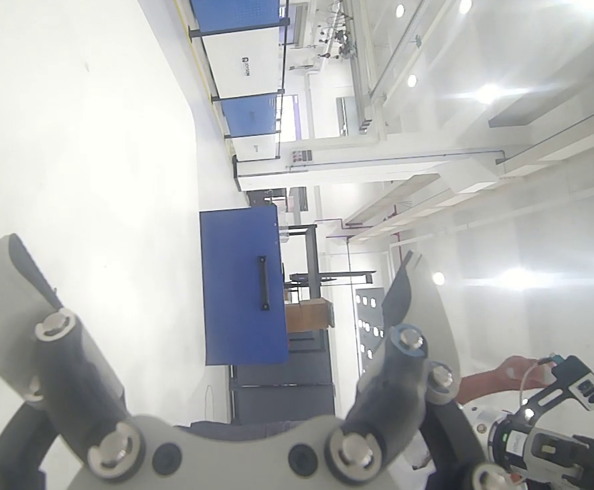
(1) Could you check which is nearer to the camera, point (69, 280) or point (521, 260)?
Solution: Point (69, 280)
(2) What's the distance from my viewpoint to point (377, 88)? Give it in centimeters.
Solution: 676 cm
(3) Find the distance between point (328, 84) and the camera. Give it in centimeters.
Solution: 712 cm
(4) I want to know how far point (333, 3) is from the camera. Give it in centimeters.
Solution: 612 cm
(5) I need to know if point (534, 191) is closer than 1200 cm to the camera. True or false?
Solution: True
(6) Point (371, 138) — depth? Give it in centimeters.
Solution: 701 cm
